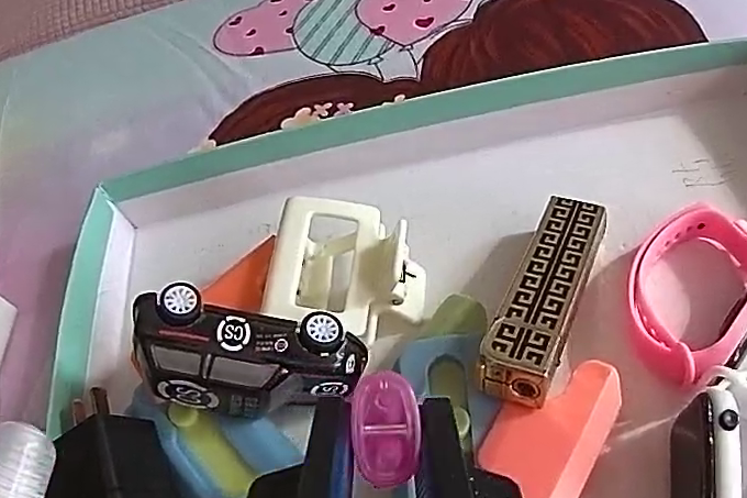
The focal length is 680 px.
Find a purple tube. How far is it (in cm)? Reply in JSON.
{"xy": [383, 404], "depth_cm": 12.0}
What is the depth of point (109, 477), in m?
0.18
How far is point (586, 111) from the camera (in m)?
0.26
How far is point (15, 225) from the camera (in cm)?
31.1
